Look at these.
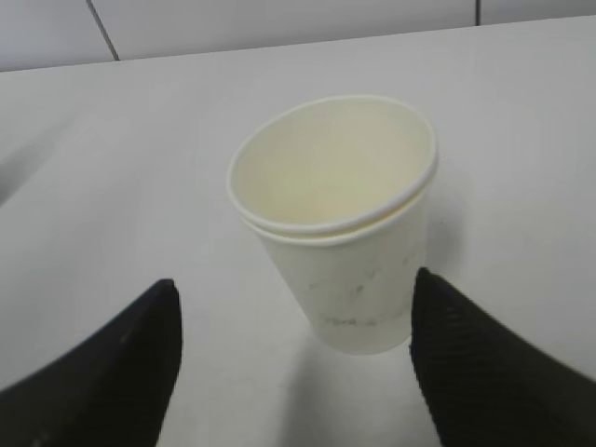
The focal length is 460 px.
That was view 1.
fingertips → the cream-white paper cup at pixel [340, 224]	2.6 cm
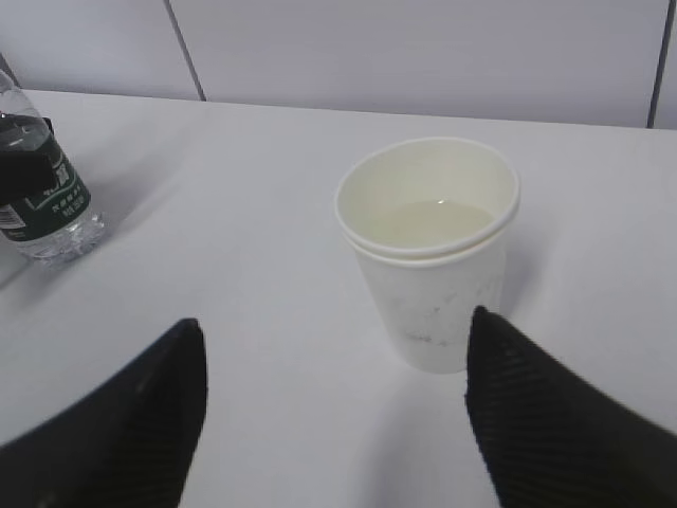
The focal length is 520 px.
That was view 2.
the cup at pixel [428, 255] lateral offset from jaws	3.4 cm right
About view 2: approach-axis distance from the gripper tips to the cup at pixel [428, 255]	6.4 cm
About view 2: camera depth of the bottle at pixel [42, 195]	34.0 cm
